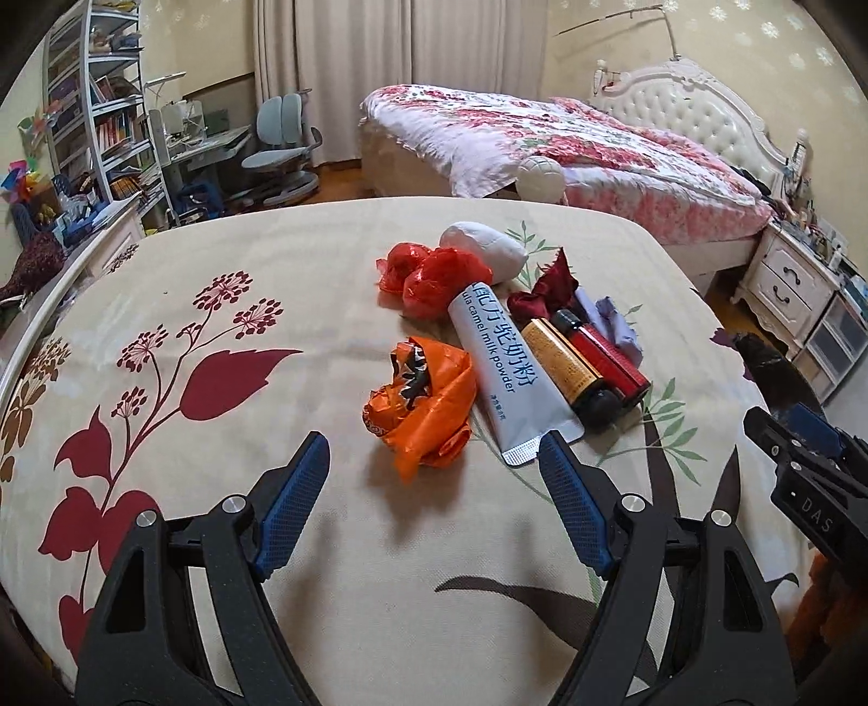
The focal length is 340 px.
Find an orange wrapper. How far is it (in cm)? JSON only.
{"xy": [420, 413], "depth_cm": 12.4}
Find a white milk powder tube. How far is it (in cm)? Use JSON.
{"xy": [522, 403], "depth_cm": 15.3}
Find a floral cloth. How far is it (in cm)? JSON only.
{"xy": [655, 180], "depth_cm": 65.8}
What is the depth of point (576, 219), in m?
0.33
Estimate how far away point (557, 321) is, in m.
0.18
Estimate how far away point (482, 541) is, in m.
0.12
